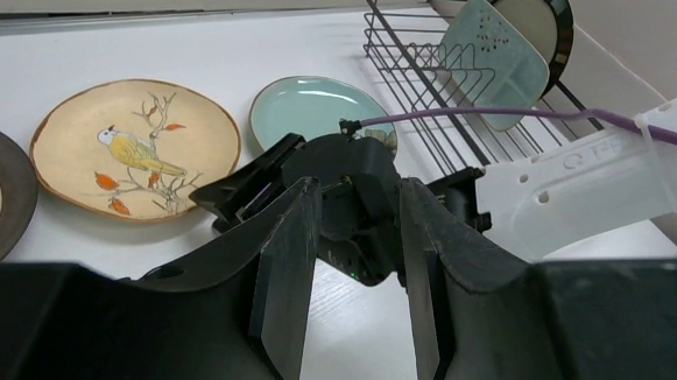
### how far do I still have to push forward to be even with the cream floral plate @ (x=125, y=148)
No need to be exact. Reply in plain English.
In the pointing direction, the distance still to close between the jaws and the cream floral plate @ (x=125, y=148) is 21 centimetres.

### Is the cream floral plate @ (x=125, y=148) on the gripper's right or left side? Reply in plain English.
The side of the gripper that the cream floral plate @ (x=125, y=148) is on is the left.

